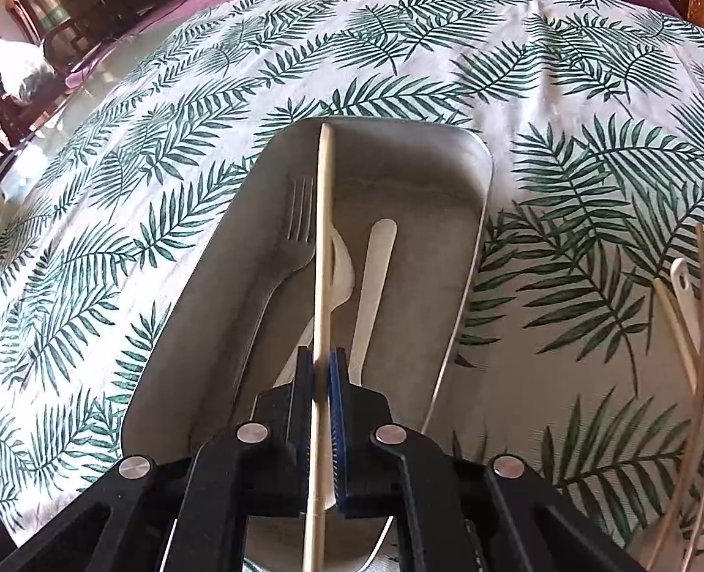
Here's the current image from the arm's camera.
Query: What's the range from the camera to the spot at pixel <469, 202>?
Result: I'd estimate 20.1 centimetres.
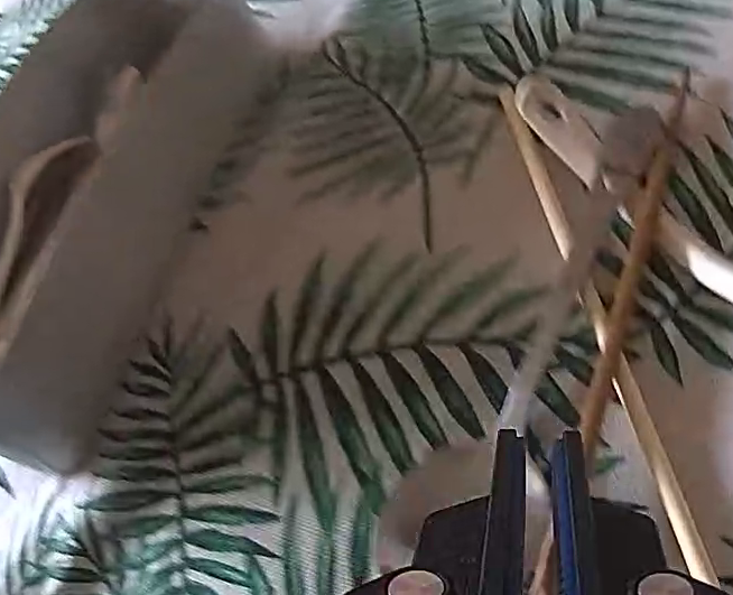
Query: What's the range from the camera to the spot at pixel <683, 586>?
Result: I'd estimate 7.5 centimetres.
